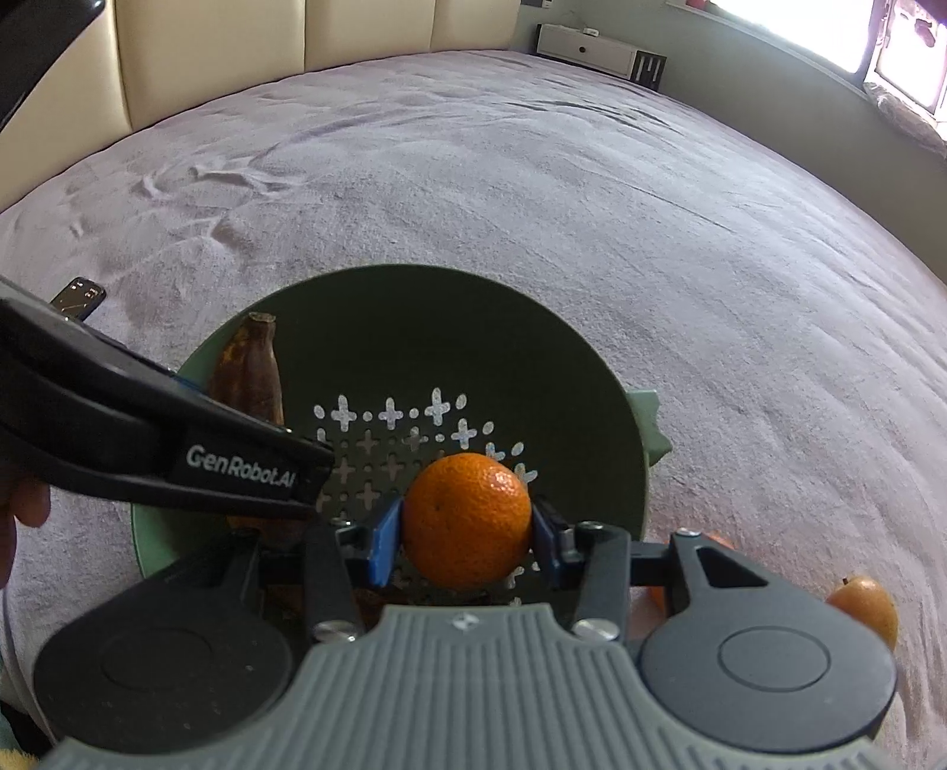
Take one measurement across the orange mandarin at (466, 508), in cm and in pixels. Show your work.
True span ≈ 4.2 cm
Edges: (466, 452), (466, 593)
Span in pixels = 593 − 452 = 141 px
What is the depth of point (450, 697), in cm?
4.5
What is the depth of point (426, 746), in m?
0.037
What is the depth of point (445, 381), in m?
0.237
